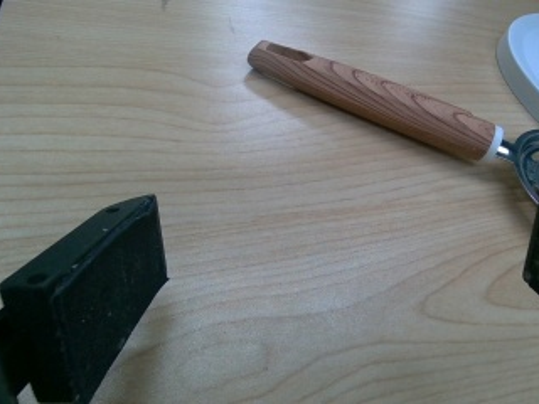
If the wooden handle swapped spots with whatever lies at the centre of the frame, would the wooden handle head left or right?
Left.
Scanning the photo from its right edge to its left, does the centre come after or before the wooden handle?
After.
